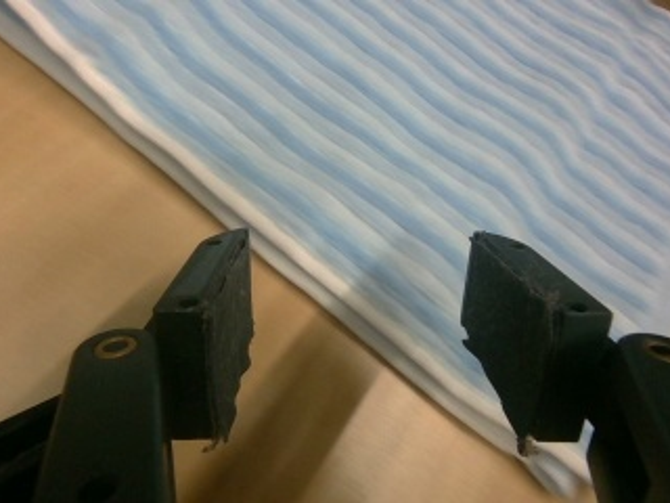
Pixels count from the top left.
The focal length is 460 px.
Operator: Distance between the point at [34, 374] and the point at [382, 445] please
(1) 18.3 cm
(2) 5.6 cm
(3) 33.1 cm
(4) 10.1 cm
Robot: 4
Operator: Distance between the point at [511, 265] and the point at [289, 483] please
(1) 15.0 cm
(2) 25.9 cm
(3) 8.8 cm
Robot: 3
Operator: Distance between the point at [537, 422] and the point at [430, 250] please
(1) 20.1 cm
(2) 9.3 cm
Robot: 2
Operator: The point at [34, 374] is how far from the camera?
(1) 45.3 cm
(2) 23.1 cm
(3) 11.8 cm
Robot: 3
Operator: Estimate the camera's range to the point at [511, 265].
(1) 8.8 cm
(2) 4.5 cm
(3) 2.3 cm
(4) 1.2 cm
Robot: 1
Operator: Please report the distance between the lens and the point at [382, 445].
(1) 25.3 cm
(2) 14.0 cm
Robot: 2
